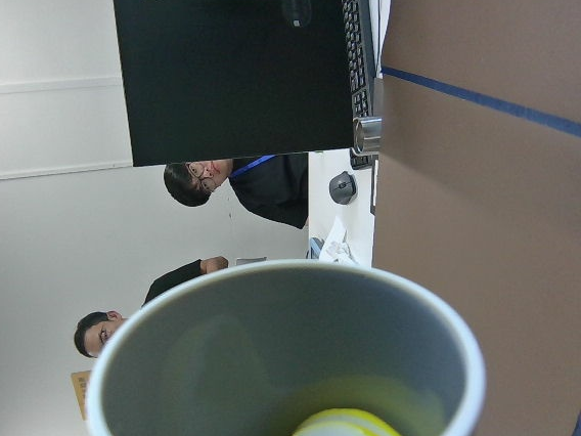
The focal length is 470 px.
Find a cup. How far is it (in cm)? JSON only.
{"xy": [211, 376], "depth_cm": 13.5}
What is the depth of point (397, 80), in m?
0.60
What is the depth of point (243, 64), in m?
0.66
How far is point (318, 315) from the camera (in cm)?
13.8
